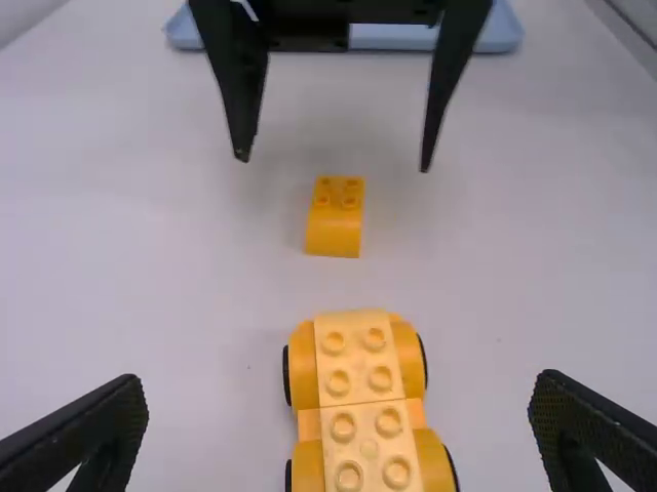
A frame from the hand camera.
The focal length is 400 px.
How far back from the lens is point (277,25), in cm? 22.2 centimeters
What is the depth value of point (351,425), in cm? 14.2 centimeters
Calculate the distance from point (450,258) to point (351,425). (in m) 0.130 meters
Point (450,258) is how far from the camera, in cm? 24.0 centimeters
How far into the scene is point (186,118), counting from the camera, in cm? 34.2 centimeters
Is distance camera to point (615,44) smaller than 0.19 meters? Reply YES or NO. NO
